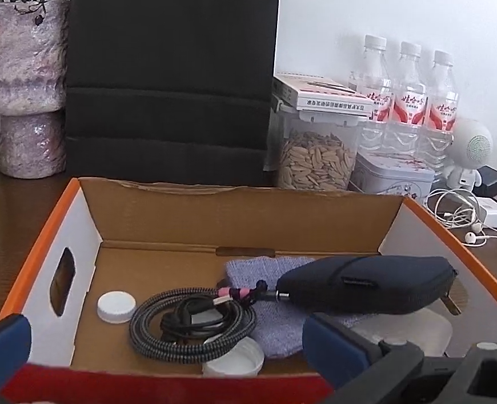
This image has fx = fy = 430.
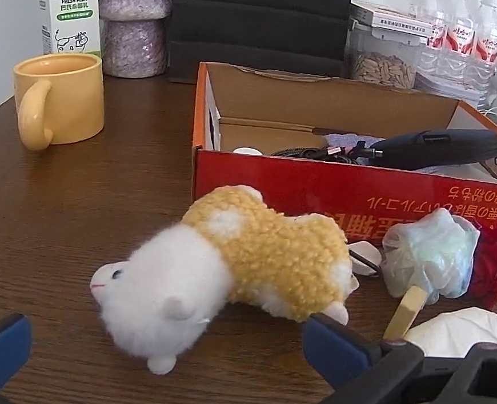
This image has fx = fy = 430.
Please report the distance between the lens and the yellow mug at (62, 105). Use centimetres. 37.5 centimetres
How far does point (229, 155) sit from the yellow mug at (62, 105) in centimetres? 21.4 centimetres
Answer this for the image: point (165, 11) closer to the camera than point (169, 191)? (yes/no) no
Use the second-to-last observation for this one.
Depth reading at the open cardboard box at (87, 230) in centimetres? 35.1 centimetres
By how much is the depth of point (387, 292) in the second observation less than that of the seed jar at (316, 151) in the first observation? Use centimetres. 25.9 centimetres
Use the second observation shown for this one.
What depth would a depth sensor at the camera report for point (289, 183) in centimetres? 27.1 centimetres
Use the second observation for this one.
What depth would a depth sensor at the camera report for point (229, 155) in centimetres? 25.8 centimetres
